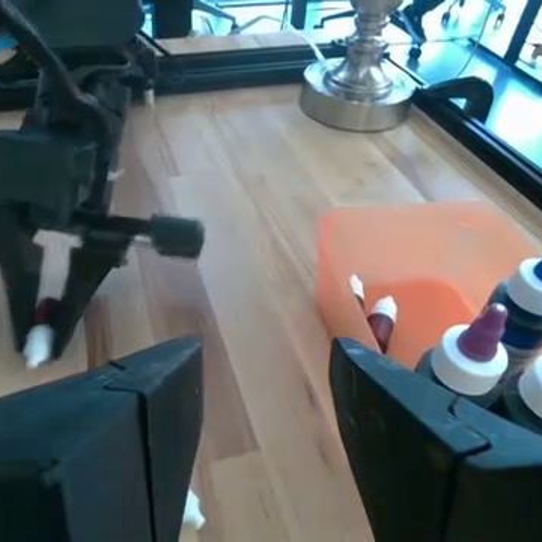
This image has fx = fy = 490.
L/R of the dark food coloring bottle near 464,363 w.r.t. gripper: right
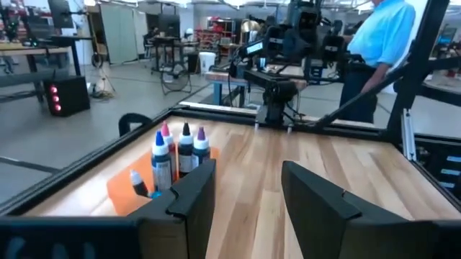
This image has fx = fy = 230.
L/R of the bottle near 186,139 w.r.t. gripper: left
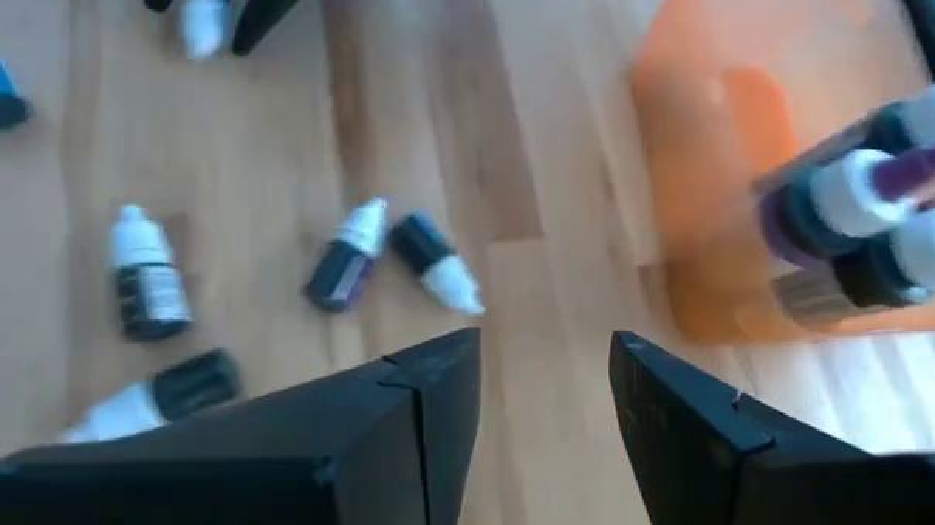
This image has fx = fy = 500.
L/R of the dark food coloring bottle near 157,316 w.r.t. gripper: left
